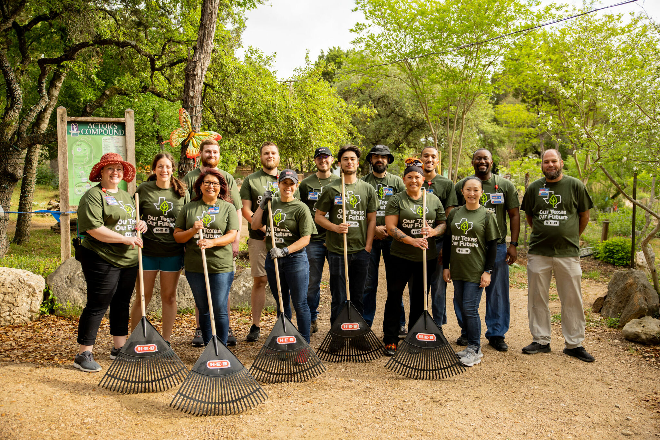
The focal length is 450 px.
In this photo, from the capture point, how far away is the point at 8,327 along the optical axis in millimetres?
4977

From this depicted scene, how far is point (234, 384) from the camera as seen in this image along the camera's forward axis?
330 centimetres

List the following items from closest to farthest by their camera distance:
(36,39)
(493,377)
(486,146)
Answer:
1. (493,377)
2. (36,39)
3. (486,146)

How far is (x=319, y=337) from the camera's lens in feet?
16.4

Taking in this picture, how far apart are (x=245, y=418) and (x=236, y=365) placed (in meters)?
0.42

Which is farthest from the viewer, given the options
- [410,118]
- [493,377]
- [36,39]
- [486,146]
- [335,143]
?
[486,146]

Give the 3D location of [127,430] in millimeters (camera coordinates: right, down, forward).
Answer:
(-1313, 1363, 2910)

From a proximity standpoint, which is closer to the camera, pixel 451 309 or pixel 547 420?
pixel 547 420

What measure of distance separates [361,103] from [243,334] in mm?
19816

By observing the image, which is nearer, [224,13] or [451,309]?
[451,309]

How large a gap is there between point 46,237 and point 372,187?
37.2 ft

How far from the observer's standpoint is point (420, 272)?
427 cm

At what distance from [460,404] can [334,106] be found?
13.5 m

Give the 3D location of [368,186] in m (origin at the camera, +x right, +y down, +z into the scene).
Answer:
(0.38, -0.33, 4.45)

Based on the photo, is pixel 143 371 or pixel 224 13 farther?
pixel 224 13

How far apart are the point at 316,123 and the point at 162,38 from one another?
4727 millimetres

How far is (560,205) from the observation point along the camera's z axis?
434 cm

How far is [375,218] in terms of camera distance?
4.43 metres

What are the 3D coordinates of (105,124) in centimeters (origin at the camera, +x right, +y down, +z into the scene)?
(-295, -125, 590)

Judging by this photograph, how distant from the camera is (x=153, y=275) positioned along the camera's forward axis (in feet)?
13.5

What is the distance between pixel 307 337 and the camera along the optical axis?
13.8 ft

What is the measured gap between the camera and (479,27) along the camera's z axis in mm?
11367

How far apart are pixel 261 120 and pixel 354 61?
4130mm
